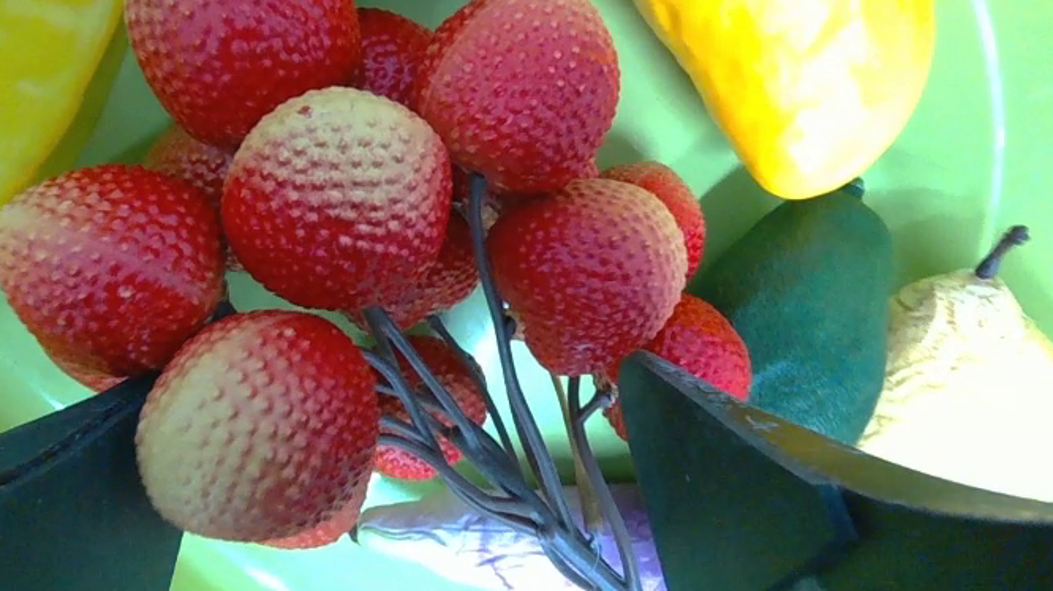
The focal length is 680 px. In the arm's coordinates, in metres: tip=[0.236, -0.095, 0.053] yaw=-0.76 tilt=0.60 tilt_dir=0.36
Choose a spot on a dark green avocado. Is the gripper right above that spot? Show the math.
Dark green avocado: pixel (797, 283)
Where the gripper would land: (415, 364)
Gap right in the picture ~ 0.101 m
Gap up in the picture ~ 0.009 m
Picture right, in the arm's axes = (cos(yaw), sin(yaw)) = (cos(-0.76), sin(-0.76)) = (0.725, -0.689)
Picture up, in the arm's axes = (-sin(yaw), cos(yaw)) = (0.689, 0.725)
Move = gap right * picture right + gap up * picture up = 0.101 * (0.725, -0.689) + 0.009 * (0.689, 0.725) = (0.079, -0.063) m
Target = tip + move = (0.236, -0.095) + (0.079, -0.063) = (0.315, -0.158) m
Length of the move = sqrt(0.079**2 + (-0.063)**2) = 0.101 m
Lined up (within 0.02 m)? 0.101 >= 0.02, so no
